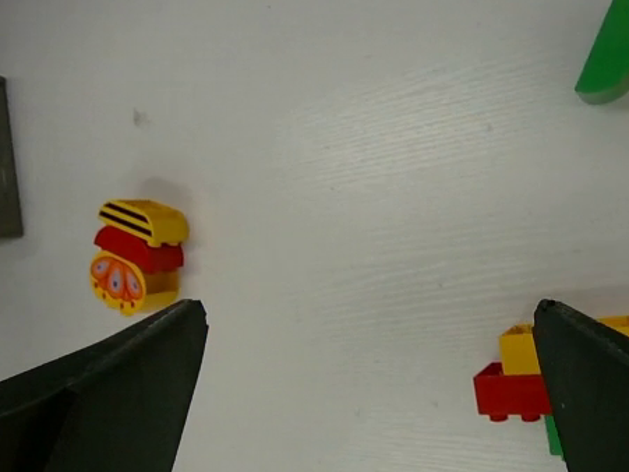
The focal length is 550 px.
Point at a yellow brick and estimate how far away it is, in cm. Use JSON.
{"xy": [518, 348], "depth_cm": 25.8}
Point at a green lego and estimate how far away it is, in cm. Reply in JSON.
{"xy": [608, 73], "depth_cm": 23.5}
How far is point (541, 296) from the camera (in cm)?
28.2
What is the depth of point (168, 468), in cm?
12.5
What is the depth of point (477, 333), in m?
0.299
